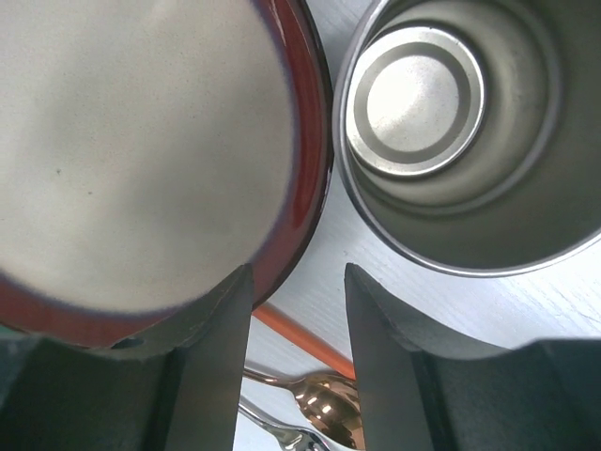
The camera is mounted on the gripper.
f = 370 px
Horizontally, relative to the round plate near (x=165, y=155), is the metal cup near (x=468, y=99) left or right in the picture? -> right
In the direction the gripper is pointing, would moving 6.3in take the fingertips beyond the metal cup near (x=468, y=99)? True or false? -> True
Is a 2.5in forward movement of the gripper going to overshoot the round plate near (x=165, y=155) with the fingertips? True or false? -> True
